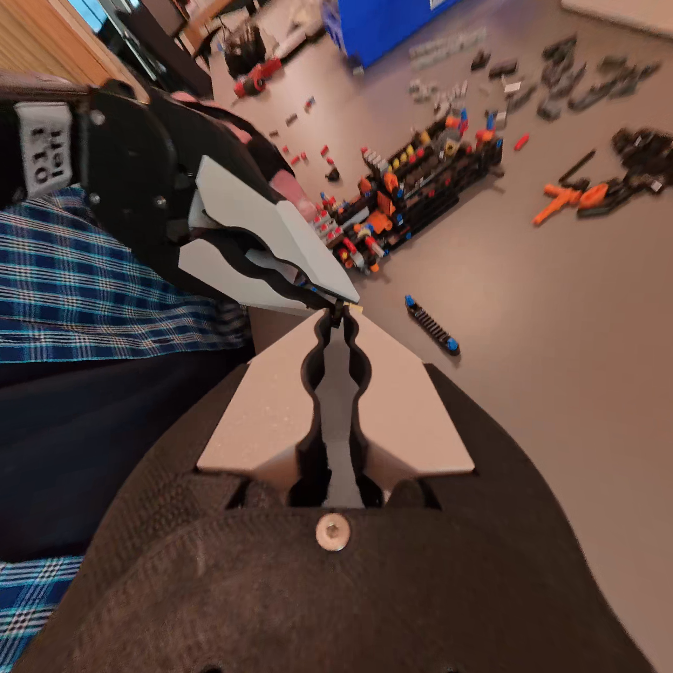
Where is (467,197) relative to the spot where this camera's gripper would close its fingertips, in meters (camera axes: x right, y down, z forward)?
(0.113, -0.106, 0.093)

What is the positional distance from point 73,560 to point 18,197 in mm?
181

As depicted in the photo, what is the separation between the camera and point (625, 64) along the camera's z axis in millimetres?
230

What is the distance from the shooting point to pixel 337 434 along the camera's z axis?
0.20 meters

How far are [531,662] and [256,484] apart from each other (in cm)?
4.9

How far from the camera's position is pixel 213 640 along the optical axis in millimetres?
38

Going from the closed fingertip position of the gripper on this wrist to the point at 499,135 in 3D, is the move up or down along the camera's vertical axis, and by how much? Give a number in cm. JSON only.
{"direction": "up", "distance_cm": 17.2}

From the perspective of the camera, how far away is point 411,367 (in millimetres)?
94

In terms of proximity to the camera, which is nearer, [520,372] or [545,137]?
[520,372]

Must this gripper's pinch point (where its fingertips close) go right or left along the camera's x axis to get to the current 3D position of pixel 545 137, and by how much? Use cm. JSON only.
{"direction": "right", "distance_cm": 17.5}

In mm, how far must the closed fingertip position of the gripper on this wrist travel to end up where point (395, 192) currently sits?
137

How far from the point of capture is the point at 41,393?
17.0 cm

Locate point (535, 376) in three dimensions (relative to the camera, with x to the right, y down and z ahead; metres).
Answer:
(0.114, 0.023, 0.162)

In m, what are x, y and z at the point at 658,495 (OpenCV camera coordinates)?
(0.139, 0.069, 0.122)

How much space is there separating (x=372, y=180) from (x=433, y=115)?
13.7cm

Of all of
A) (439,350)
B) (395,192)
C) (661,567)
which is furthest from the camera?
(395,192)

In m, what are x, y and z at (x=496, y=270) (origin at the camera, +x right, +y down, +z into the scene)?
(0.115, -0.047, 0.203)

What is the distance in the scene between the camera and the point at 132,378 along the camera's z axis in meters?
0.21

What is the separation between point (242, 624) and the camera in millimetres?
40

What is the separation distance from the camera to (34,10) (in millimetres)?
488

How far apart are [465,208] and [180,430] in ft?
0.86

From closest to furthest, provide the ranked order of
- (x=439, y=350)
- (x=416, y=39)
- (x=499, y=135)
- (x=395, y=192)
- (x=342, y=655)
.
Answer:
(x=342, y=655) < (x=439, y=350) < (x=395, y=192) < (x=499, y=135) < (x=416, y=39)

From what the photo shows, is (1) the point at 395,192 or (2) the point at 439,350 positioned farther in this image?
(1) the point at 395,192

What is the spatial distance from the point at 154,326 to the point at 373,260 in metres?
0.20

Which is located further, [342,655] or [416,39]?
[416,39]

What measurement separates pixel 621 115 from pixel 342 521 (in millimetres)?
336

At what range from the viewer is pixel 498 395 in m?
0.17
